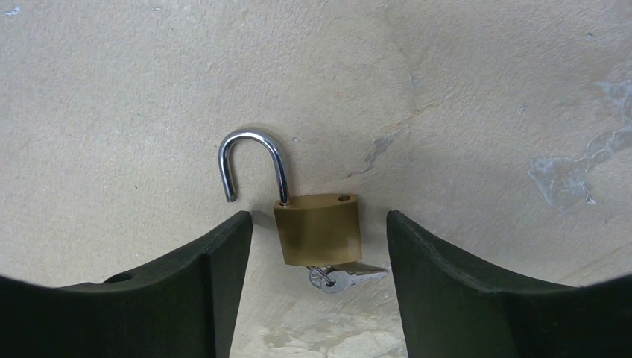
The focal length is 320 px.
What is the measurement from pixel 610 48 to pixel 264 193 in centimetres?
14.7

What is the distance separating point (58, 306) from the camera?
44 mm

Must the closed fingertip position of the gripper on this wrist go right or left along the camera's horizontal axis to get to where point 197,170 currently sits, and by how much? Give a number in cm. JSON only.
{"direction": "left", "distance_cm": 5.5}

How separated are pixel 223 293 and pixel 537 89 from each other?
0.139 metres

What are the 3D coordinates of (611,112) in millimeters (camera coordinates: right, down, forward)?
(116, -28, 128)

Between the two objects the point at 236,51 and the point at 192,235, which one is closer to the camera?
the point at 236,51

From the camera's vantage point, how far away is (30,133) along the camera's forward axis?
0.143m

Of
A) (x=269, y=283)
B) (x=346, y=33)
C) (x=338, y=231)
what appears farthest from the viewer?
(x=269, y=283)

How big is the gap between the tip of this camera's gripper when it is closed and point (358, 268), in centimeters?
3.7

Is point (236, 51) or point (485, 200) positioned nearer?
point (236, 51)

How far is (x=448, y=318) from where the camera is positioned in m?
0.078

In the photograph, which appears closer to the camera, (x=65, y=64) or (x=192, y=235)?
(x=65, y=64)

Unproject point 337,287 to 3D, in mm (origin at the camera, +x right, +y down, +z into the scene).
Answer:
(8, 51, 160)

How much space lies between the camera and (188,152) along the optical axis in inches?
5.64

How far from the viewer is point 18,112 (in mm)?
139

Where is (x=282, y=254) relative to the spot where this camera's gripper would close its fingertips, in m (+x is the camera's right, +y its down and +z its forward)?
(-0.017, 0.018, 0.003)

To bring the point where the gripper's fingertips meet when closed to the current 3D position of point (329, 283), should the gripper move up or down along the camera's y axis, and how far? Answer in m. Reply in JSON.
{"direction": "down", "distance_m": 0.033}

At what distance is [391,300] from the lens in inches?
6.85

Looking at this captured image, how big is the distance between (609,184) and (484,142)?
6.1 centimetres

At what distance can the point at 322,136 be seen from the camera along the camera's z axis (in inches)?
5.41

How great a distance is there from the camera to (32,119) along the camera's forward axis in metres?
0.140

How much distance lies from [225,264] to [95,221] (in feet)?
0.321

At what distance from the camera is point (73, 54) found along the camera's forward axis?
0.420ft

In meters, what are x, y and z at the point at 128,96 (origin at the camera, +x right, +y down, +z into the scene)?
(-0.081, -0.037, 0.134)

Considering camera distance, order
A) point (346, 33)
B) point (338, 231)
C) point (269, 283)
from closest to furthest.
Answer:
point (346, 33) → point (338, 231) → point (269, 283)

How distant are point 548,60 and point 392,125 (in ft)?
0.205

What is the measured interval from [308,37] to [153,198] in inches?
4.07
